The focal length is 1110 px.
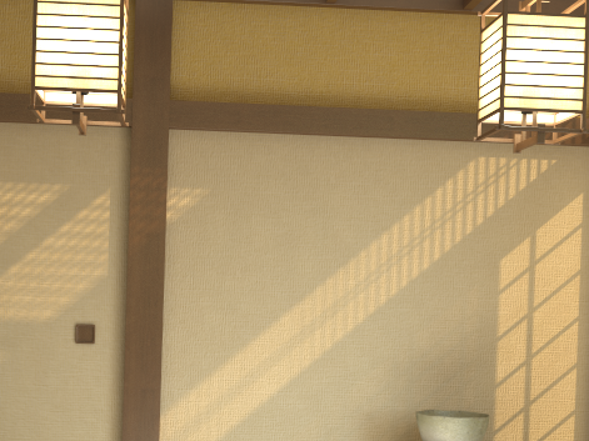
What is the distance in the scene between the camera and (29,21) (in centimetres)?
577

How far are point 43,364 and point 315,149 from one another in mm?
1812

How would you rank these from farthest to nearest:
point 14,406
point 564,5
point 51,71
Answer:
point 564,5
point 14,406
point 51,71

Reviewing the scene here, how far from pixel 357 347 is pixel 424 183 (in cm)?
94

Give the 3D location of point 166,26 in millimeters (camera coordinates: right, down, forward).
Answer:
(-657, -989, 5766)

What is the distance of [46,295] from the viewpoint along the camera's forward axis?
5.69 m

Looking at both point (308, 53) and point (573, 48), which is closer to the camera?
point (573, 48)

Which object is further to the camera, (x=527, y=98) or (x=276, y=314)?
(x=276, y=314)

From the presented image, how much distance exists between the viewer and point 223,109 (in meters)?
5.77

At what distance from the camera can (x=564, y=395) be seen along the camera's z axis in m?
5.94

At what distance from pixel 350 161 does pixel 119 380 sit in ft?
5.48

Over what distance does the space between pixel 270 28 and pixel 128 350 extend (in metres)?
1.84

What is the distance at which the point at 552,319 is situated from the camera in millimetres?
5958

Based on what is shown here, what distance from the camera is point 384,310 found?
5.87 m

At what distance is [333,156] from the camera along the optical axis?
19.3ft

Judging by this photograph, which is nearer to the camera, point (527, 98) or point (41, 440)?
point (527, 98)

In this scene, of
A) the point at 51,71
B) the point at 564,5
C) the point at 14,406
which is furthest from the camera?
the point at 564,5

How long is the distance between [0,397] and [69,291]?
2.15 ft

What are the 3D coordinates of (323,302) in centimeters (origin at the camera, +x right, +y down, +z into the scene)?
(15, 44, 583)

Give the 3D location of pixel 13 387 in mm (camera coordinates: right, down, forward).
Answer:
(-1457, 865, 5642)

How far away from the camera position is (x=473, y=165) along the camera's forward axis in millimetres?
5966

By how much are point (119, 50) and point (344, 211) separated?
10.6 feet

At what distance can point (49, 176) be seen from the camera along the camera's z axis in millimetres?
5732
